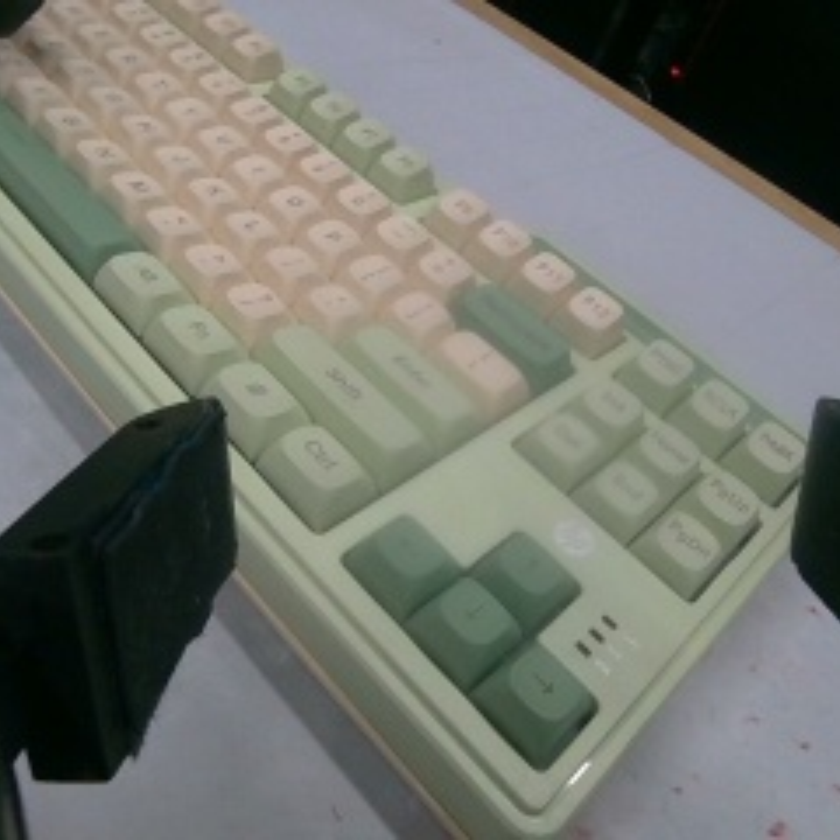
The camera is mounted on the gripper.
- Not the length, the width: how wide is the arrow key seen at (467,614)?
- About 0.017 m
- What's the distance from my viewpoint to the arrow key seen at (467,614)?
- About 0.151 m
